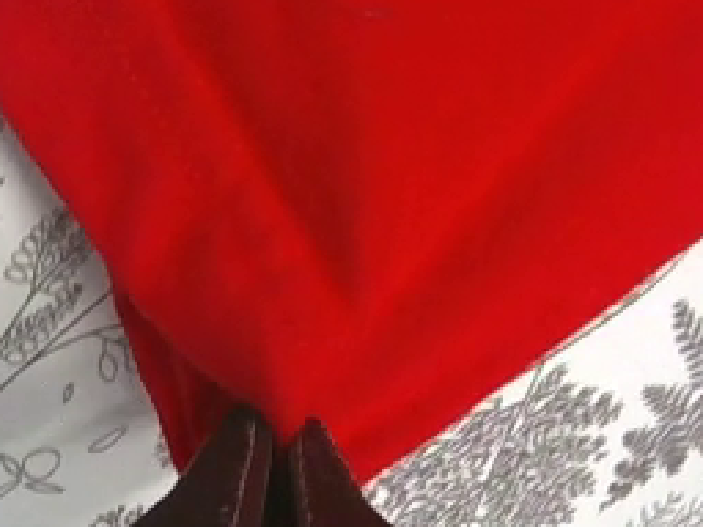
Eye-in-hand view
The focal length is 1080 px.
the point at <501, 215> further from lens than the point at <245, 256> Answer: Yes
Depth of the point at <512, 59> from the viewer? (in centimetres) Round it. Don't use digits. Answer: Seventeen centimetres
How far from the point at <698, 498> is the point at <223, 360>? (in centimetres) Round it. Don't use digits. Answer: Seventeen centimetres
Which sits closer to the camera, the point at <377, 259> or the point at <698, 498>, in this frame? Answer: The point at <377, 259>
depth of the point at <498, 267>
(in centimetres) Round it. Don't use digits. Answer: Eighteen centimetres
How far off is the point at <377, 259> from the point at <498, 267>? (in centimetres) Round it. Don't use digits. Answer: Three centimetres
